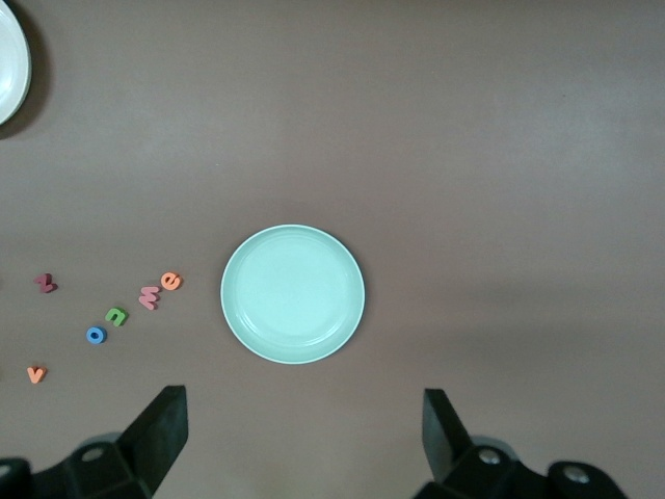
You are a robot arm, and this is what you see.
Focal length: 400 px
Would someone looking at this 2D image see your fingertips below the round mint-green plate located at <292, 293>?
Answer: Yes.
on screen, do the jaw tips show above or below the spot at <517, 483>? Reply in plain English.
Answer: In the image, the jaw tips are above the spot at <517, 483>.
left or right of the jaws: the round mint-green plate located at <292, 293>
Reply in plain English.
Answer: In the photo, the round mint-green plate located at <292, 293> is found to the left of the gripper.
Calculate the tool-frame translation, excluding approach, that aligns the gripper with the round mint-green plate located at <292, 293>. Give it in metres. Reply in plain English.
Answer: The alignment correction needed for the round mint-green plate located at <292, 293> in the end effector's frame is 0.046 metres to the left and 0.049 metres down.
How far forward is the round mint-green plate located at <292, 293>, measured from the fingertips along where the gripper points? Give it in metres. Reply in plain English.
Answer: The forward distance from the fingertips along the gripper's axis to the round mint-green plate located at <292, 293> is 0.411 metres.
